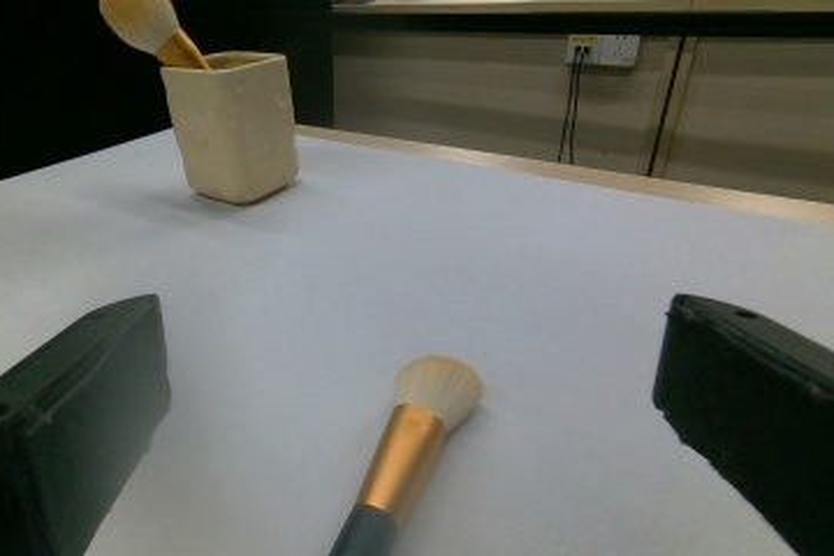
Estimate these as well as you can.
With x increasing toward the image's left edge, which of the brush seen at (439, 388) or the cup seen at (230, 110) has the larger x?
the cup
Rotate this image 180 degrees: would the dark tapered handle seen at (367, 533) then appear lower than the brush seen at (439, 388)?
no
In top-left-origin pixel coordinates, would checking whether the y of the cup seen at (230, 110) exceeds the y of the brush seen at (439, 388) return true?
no
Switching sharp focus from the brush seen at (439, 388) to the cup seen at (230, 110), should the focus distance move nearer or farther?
farther
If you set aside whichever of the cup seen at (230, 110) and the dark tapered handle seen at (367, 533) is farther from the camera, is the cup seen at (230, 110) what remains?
no
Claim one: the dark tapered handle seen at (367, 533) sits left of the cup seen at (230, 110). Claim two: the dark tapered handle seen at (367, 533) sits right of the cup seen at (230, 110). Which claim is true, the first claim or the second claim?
the second claim
